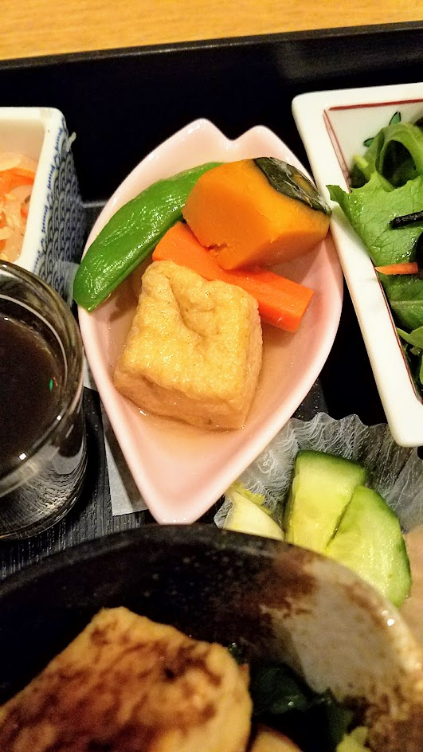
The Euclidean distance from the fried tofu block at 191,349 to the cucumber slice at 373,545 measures 0.093 m.
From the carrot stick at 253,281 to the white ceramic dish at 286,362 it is 0.033 m.
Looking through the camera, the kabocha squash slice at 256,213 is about 0.323 m away.
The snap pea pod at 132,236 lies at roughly 0.345 m from the camera.
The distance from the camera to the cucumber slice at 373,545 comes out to 0.313 m.
